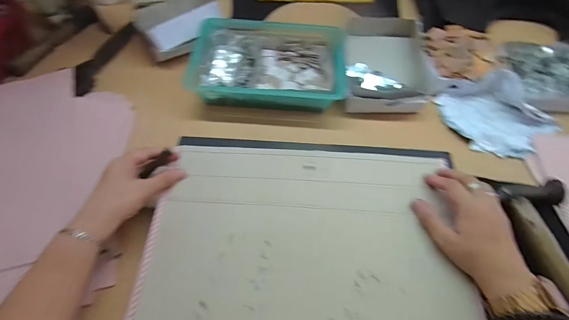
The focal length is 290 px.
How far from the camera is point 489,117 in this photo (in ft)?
1.57

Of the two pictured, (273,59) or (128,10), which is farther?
(128,10)

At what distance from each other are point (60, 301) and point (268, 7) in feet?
2.04

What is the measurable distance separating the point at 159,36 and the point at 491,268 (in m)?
0.56

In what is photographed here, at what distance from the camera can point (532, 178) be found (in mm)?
431

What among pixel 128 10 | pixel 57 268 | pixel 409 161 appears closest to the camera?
pixel 57 268

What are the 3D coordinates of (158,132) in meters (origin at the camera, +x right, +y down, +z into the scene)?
(-0.204, -0.045, 0.465)

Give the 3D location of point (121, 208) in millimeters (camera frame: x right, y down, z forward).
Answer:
(-192, 57, 339)

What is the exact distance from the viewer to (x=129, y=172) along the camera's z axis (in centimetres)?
35.4

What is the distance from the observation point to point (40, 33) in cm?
54.1

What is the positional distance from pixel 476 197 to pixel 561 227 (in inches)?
6.38

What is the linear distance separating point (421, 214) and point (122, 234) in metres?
0.38

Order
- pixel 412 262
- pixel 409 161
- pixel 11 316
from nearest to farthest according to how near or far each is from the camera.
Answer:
pixel 11 316 < pixel 412 262 < pixel 409 161

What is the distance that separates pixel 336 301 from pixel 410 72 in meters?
0.39

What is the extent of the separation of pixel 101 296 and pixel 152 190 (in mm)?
133

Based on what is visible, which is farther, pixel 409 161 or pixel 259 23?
pixel 259 23

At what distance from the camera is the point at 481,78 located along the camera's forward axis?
0.48 meters

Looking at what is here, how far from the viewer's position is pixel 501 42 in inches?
21.43

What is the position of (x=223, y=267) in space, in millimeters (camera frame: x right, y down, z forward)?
(-70, 125, 333)

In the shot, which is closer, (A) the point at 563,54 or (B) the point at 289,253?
(B) the point at 289,253

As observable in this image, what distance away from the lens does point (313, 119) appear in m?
0.51

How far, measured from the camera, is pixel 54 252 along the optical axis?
0.29 meters

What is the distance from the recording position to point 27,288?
27.1 centimetres
